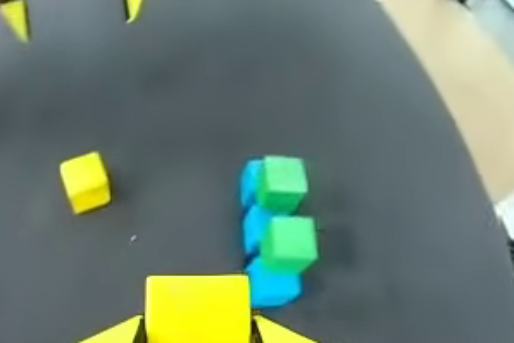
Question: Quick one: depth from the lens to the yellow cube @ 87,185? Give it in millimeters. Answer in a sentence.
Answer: The depth of the yellow cube @ 87,185 is 260 millimeters.

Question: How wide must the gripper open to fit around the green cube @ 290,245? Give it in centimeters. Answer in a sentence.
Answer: The real-world width of the green cube @ 290,245 is close to 3.5 centimeters.

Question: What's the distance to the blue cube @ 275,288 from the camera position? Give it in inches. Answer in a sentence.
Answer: The blue cube @ 275,288 has a depth from the camera of 9.5 inches.

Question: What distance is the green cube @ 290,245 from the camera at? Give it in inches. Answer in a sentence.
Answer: The range from the camera to the green cube @ 290,245 is 8.9 inches.

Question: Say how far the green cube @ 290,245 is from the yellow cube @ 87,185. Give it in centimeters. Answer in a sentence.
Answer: Measured in 3D, the distance from the green cube @ 290,245 to the yellow cube @ 87,185 is 15.2 centimeters.

